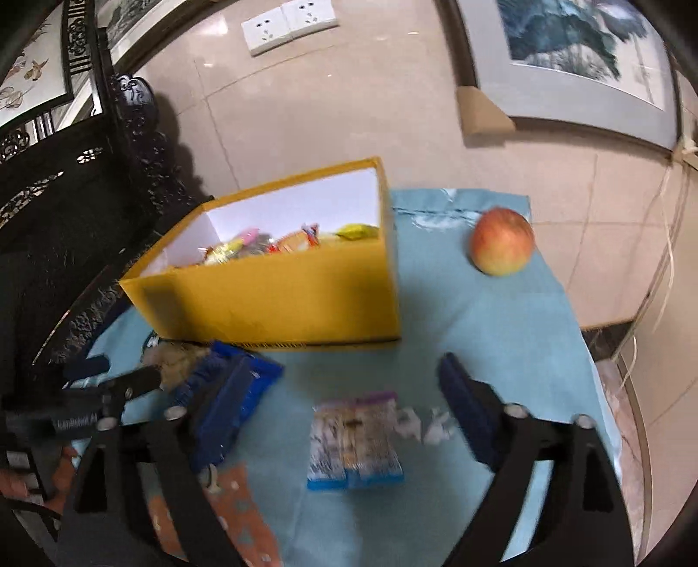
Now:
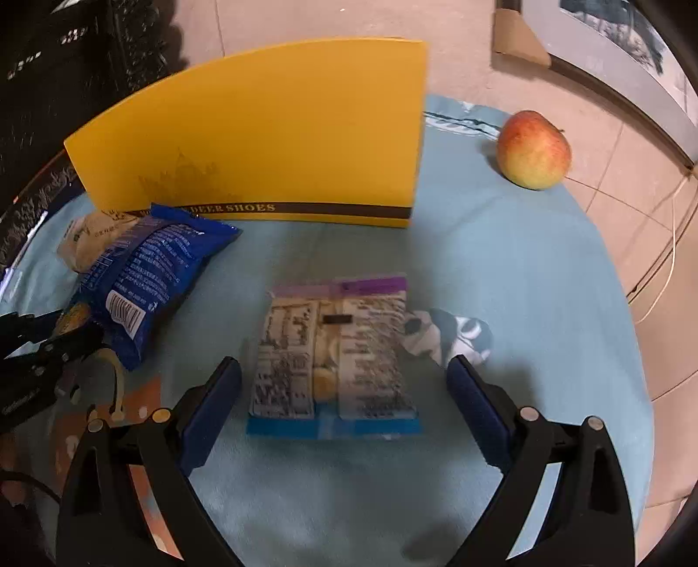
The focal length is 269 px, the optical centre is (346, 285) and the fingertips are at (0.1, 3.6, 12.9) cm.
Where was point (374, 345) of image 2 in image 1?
[375, 435]
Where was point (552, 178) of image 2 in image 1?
[518, 265]
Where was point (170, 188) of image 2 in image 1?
[225, 332]
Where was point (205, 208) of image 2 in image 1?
[255, 344]
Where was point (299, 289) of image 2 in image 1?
[330, 404]
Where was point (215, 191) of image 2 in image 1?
[260, 335]
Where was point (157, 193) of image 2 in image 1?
[214, 333]
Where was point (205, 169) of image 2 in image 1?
[251, 323]
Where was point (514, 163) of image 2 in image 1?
[484, 263]
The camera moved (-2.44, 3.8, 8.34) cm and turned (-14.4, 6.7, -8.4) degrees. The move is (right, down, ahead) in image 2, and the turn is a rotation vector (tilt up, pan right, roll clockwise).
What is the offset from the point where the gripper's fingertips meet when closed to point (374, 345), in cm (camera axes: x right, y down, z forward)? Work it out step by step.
Same point in image 1: (375, 435)
Lens distortion: noticeable, but triangulation still works here
With the camera's turn undone = (375, 435) rotated by (14.4, -6.7, 8.4) degrees = (327, 356)
Shift in x = 327 - 374 = -47 px
Pixels from centre = 327 - 346 = -19 px
Depth = (focal length * move right - pixels from centre * move ahead) / shift = (269 * (-2.44) - (-19) * 8.34) / (-47) = (-656.36 - (-158.46)) / (-47) = -497.9 / (-47) = 10.6 cm
Right of the camera = (x - centre x) * depth / focal length = (374 - 346) * 10.6 / 269 = 1.1 cm
Down from the camera = (y - centre y) * depth / focal length = (345 - 285) * 10.6 / 269 = 2.4 cm
Offset = (right, down, depth) - fingertips = (1.1, 2.4, 10.6) - (0.1, 3.6, 12.9) = (1.0, -1.2, -2.3) cm
Would closing now pinch that exact spot? maybe
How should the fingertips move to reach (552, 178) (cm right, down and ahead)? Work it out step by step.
Same point in image 1: (518, 265)
Lens distortion: too large to triangulate
Depth: about 17.8 cm
Right of the camera: about 19.0 cm
Down from the camera: about -9.9 cm
Offset = (right, down, depth) - fingertips = (19.0, -9.9, 17.8) - (0.1, 3.6, 12.9) = (18.9, -13.5, 4.9) cm
Would closing now pinch that exact spot? no
